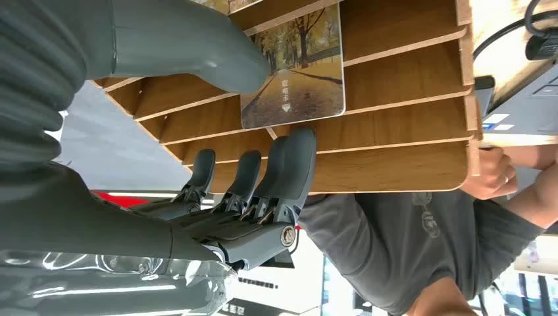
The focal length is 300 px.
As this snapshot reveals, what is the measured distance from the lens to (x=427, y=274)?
2.047ft

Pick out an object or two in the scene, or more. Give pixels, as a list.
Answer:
- wooden slotted rack (408, 99)
- card (293, 67)
